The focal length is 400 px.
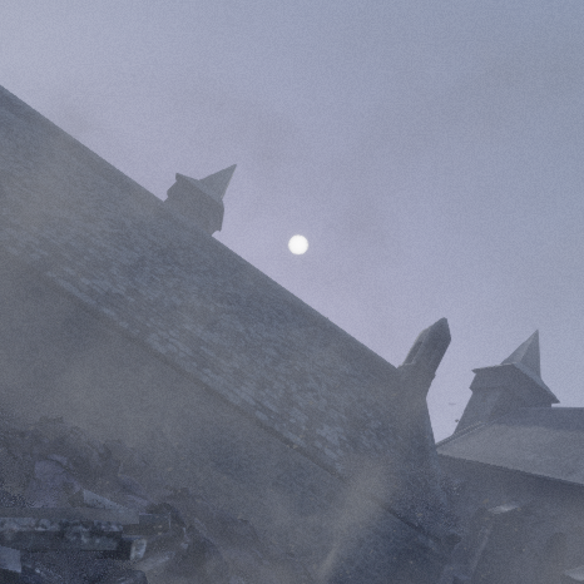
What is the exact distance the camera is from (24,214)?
45.5ft

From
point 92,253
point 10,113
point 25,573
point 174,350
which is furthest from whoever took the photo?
point 10,113

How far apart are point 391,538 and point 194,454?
6748 millimetres

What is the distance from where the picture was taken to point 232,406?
12.2m

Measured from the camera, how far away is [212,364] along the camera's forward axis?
42.9 feet

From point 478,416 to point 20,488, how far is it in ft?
89.4

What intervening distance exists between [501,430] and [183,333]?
19.8 metres

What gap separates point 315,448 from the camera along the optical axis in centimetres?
1250

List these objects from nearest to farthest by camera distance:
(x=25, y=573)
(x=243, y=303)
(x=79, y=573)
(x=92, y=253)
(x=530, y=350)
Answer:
(x=25, y=573) → (x=79, y=573) → (x=92, y=253) → (x=243, y=303) → (x=530, y=350)

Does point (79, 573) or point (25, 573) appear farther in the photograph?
point (79, 573)

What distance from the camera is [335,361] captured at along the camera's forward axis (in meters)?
17.5

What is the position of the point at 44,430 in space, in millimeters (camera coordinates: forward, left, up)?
(6967, 4038, -2318)

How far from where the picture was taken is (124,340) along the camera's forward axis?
1230 cm

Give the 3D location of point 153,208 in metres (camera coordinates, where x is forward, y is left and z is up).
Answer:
(19.85, 6.37, 3.82)

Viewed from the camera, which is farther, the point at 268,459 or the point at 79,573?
the point at 268,459

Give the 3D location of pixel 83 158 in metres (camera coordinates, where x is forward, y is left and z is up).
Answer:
(19.93, 9.46, 6.05)

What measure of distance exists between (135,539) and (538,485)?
16867 mm

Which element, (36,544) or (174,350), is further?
(174,350)

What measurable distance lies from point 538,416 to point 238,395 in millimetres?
19686

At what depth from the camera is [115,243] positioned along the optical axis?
50.6 ft

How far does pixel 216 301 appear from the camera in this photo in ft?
52.6

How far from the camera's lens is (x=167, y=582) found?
4965mm

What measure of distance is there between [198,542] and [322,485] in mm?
7389
